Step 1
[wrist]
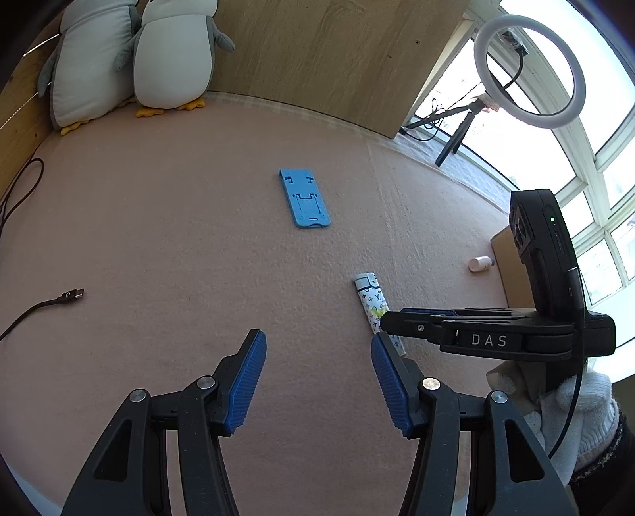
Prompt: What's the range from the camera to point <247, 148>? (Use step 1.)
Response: 26 centimetres

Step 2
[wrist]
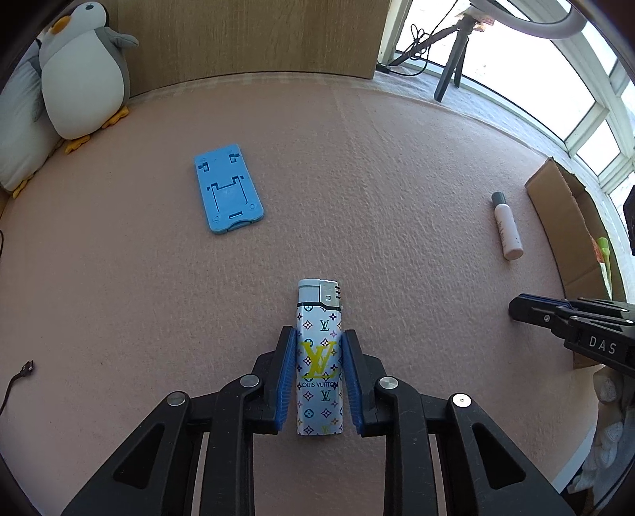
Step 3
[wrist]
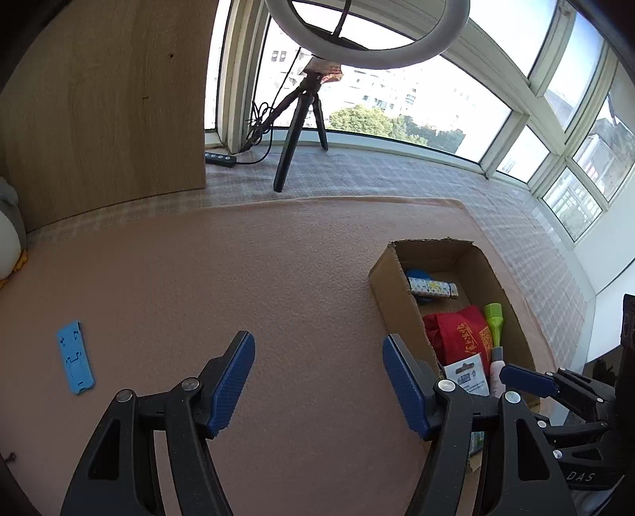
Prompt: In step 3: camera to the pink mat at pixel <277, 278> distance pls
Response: 27 centimetres

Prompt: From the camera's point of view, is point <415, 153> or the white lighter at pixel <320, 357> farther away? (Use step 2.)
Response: point <415, 153>

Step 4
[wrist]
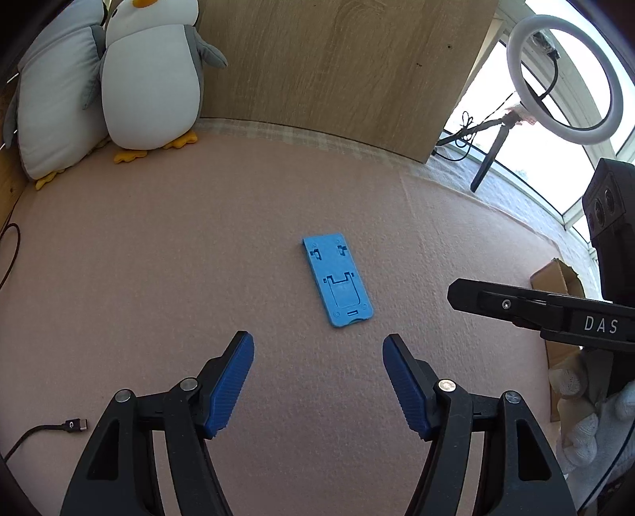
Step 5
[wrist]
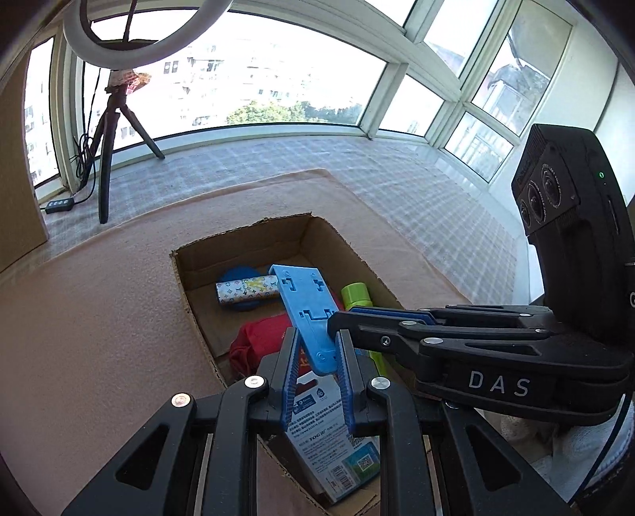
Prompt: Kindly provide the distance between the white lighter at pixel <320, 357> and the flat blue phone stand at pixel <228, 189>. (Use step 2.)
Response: 12 centimetres

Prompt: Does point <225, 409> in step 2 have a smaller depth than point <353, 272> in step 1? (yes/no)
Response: yes

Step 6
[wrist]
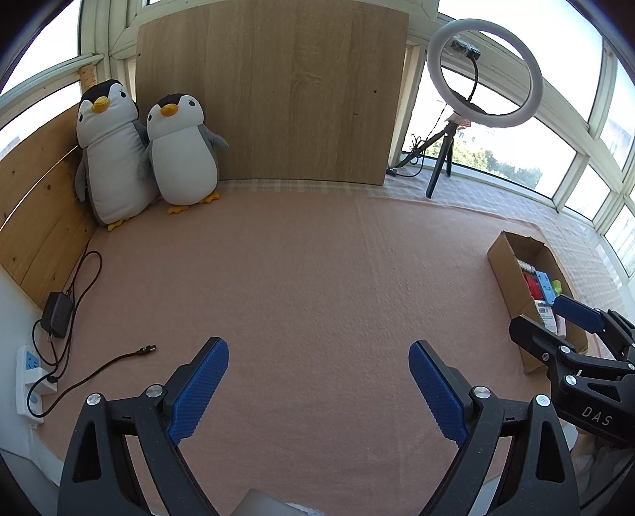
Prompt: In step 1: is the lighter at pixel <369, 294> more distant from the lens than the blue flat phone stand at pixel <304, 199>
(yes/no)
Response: no

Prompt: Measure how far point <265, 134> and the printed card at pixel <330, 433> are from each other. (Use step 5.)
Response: 61 centimetres

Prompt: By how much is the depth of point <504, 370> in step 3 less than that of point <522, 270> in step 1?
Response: 14 centimetres

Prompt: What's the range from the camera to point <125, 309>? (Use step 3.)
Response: 20 centimetres

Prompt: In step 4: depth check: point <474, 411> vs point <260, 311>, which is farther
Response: point <260, 311>

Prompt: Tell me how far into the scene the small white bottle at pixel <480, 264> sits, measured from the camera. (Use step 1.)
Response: 30 centimetres

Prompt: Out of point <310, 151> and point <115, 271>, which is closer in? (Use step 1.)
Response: point <115, 271>

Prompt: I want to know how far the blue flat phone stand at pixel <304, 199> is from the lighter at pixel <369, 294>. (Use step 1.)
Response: 12 centimetres

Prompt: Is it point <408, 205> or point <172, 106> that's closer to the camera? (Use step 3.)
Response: point <172, 106>

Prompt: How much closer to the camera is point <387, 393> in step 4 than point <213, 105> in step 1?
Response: 12 centimetres

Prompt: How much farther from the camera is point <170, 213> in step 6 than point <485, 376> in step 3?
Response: 19 centimetres

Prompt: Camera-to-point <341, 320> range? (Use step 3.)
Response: 26 centimetres

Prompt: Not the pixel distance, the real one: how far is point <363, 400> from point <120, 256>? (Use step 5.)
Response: 31 centimetres

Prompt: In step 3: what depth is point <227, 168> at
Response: 38 centimetres

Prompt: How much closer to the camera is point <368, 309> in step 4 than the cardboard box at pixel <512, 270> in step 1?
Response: 13 centimetres

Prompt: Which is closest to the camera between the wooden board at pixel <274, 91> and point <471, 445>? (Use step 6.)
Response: point <471, 445>

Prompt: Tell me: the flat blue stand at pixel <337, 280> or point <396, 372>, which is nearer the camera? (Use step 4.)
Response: point <396, 372>

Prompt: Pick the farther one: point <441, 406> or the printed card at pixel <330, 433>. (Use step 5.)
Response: the printed card at pixel <330, 433>

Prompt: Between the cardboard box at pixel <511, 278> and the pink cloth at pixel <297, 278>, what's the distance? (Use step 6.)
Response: 36 centimetres

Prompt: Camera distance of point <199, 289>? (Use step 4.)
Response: 16 centimetres

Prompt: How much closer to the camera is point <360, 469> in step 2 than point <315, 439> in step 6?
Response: 11 centimetres

